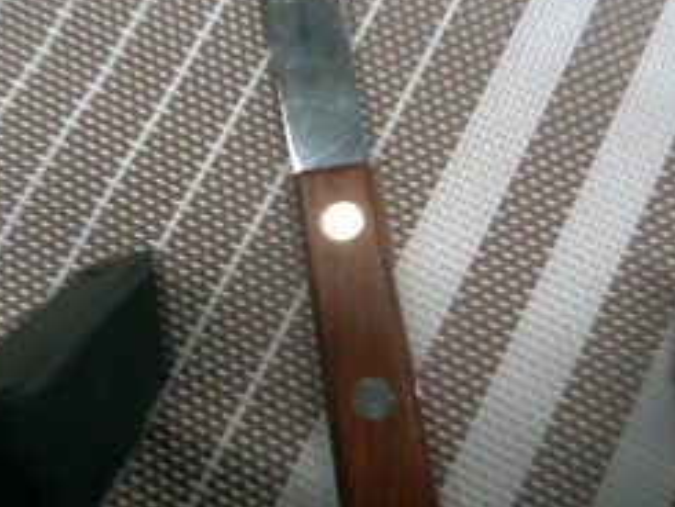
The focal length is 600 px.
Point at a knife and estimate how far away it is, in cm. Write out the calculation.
Position in the image: (354, 329)
Opposite edges: (306, 253), (387, 238)
Apparent size = sqrt((387 - 306)**2 + (253 - 238)**2) = 82 px
True size ~ 1.2 cm
Depth = focal length * true size / apparent size = 600 * 1.2 / 82 = 8.8 cm
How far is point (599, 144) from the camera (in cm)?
10.4
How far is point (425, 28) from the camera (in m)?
0.11
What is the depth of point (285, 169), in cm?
10.4
